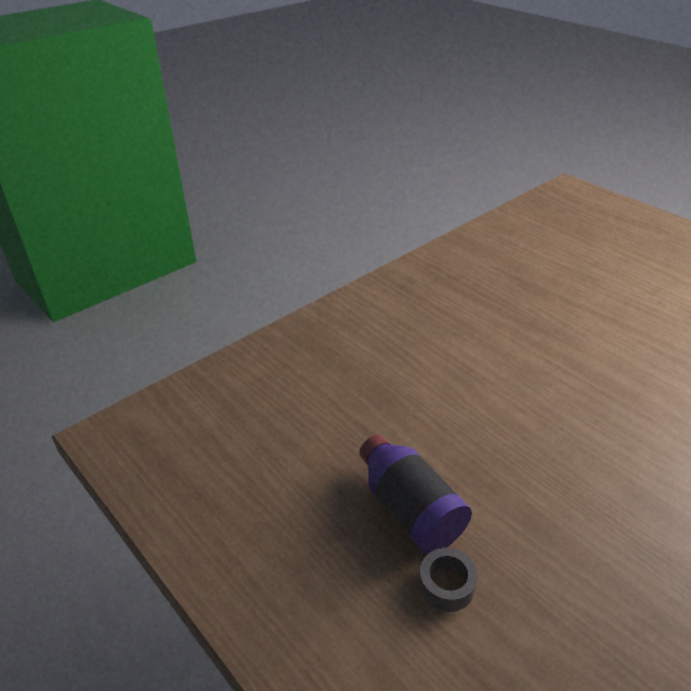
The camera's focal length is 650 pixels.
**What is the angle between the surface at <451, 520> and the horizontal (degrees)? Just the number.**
89

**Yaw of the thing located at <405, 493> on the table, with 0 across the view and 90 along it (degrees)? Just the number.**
57

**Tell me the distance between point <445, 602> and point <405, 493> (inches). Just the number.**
3.7

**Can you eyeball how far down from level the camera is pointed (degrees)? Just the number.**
40

